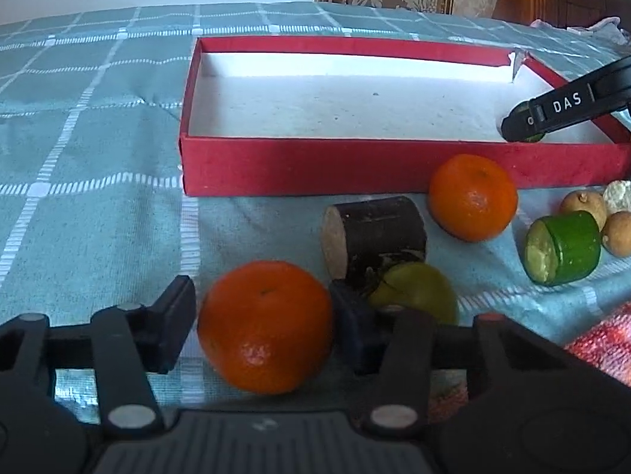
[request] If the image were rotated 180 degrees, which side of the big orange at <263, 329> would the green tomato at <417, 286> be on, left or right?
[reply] left
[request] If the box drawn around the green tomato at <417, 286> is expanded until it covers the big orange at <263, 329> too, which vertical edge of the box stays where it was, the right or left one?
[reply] right
